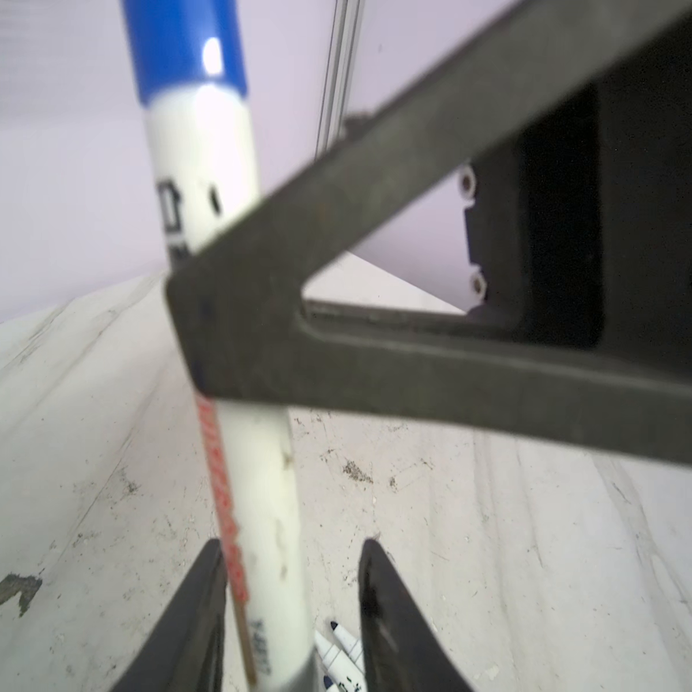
**Question:** Which of the two, the white pen located at (350, 645) or the blue cap located at (185, 41), is closer to the fingers of the gripper?
**Answer:** the blue cap

